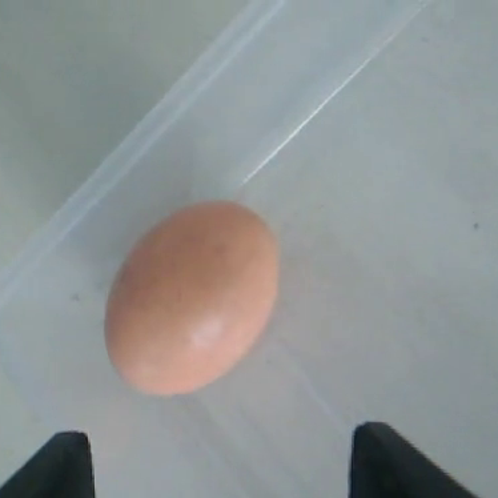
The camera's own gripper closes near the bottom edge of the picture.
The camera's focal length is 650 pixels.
the brown egg at pixel (192,296) lateral position vs fingertips (mm; positive means left): 6
TCP vertical move in camera frame for the brown egg at pixel (192,296): up
the brown egg at pixel (192,296) distance along gripper axis (mm): 53
